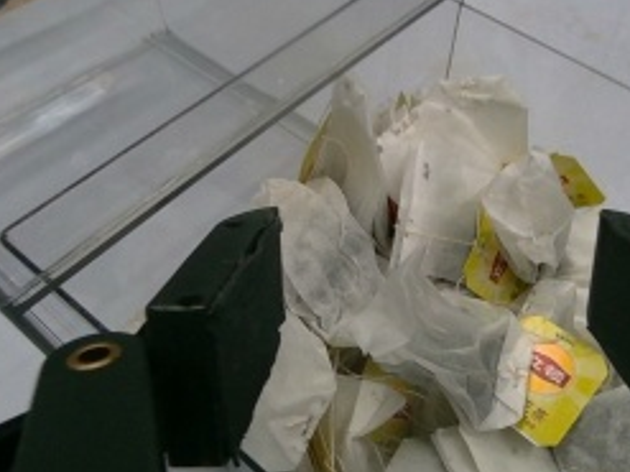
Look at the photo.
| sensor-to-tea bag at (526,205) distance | 15.6 cm |
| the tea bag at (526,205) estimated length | 3.5 cm |
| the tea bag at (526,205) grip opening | 2.3 cm |
